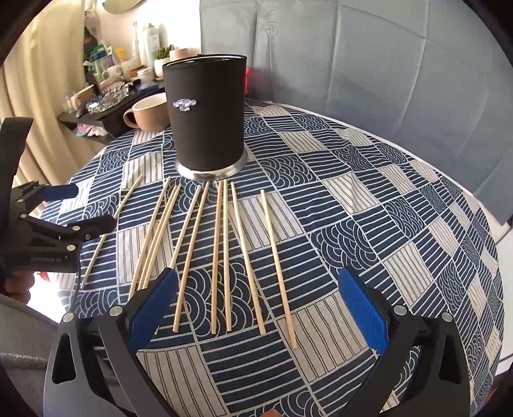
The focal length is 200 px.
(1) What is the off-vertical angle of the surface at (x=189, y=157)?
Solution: 0 deg
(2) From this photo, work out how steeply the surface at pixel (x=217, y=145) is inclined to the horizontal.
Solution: 90 deg
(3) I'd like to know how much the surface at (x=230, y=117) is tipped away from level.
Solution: 89 deg
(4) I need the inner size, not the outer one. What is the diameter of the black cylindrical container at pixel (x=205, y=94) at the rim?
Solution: 3.9 in
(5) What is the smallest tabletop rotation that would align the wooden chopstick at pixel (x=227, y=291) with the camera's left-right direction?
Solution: 84 deg
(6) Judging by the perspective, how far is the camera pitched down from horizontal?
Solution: 50 deg
